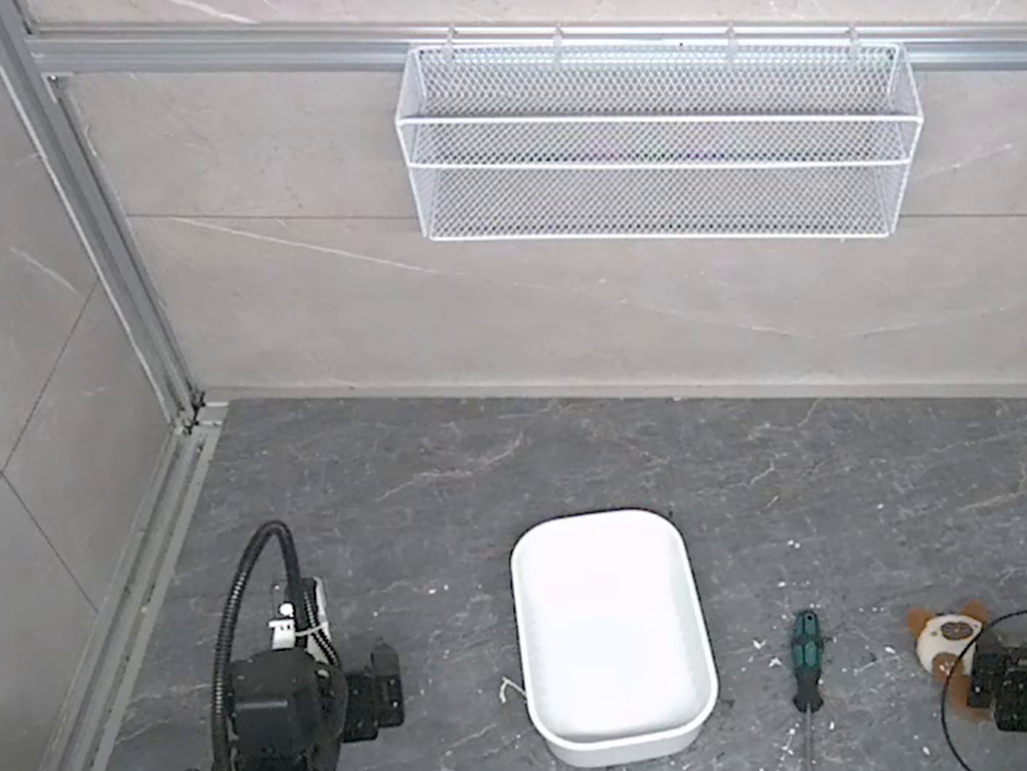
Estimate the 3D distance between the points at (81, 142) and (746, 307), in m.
0.673
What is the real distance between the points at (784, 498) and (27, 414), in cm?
73.5
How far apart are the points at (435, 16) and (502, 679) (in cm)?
59.1
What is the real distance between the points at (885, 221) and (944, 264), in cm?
19.1
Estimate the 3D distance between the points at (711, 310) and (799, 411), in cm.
15.4
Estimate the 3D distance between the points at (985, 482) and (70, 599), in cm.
94.5
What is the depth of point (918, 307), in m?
1.177
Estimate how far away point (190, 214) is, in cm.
108.0
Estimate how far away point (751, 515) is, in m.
1.118
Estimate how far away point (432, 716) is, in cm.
97.0
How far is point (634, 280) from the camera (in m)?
1.147
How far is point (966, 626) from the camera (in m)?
0.992
